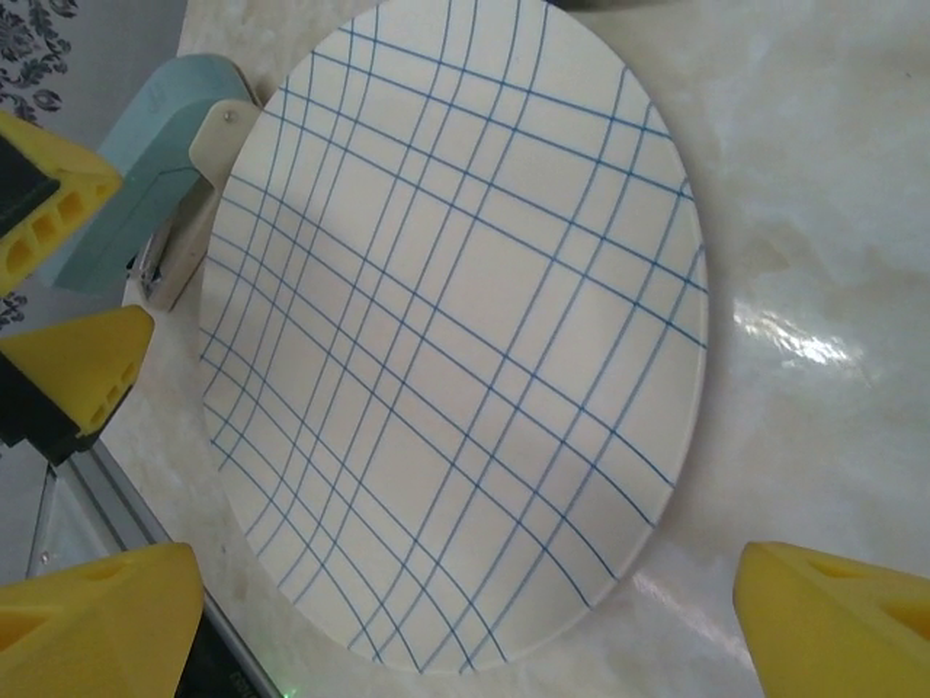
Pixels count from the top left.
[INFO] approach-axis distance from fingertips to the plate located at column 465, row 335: 12.2 cm
